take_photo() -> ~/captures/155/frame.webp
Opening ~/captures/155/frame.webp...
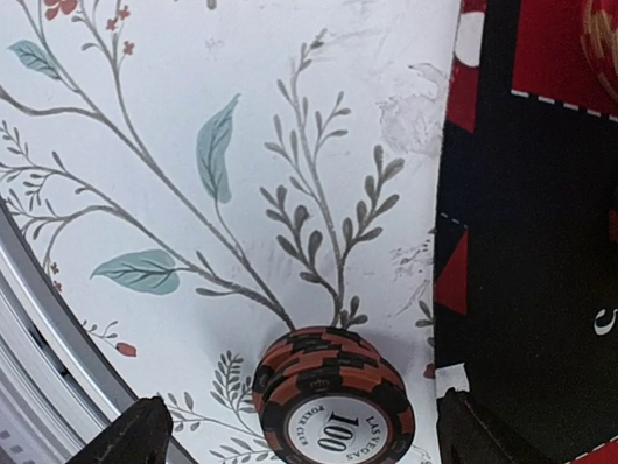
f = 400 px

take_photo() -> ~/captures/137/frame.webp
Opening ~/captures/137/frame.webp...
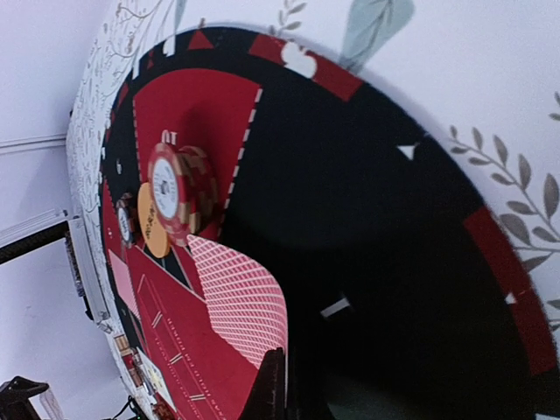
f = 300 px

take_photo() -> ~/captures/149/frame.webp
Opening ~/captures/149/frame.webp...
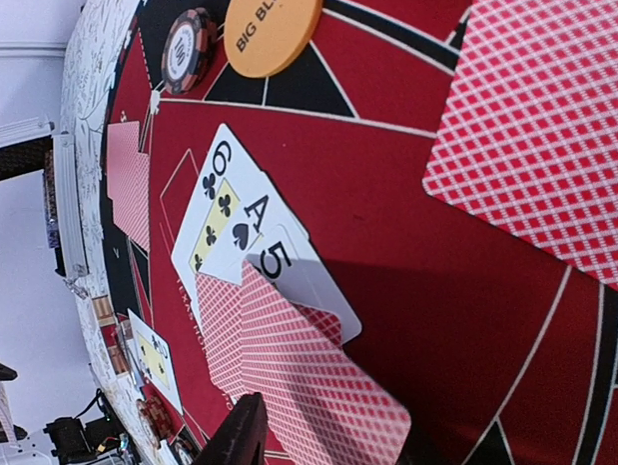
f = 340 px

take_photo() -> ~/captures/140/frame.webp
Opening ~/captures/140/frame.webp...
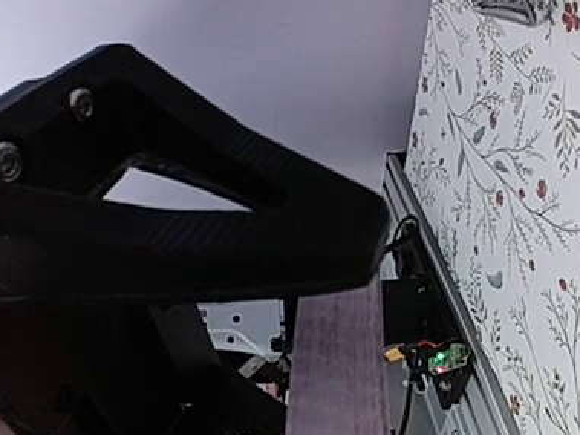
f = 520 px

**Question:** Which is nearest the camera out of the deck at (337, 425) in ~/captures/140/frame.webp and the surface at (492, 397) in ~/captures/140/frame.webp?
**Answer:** It looks like the deck at (337, 425) in ~/captures/140/frame.webp is nearer.

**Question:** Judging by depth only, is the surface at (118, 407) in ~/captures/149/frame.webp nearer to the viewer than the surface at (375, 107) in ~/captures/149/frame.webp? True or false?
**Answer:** False.

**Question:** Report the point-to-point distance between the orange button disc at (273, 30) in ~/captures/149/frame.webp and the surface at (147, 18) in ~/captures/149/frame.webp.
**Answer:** About 14.8 cm.

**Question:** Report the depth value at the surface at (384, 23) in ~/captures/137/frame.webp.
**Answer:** It's roughly 6.3 cm from the lens.

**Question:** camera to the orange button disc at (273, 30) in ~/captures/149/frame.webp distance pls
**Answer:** 9.8 cm from the camera.

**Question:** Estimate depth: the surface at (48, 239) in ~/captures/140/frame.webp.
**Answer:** 7.0 cm, roughly.

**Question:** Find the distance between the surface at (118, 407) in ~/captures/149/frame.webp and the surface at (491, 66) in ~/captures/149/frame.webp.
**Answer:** They're about 64.6 cm apart.

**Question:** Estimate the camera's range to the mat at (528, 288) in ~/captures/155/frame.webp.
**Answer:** Close to 9.7 cm.

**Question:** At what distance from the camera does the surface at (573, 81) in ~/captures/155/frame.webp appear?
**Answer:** Maybe 8.1 cm.

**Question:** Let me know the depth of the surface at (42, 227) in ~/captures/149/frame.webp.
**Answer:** 58.7 cm.

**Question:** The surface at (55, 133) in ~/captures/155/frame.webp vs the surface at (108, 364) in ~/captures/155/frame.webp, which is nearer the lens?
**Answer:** The surface at (55, 133) in ~/captures/155/frame.webp is closer.

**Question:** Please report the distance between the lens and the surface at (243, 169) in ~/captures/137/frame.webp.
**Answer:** The depth is 10.8 cm.

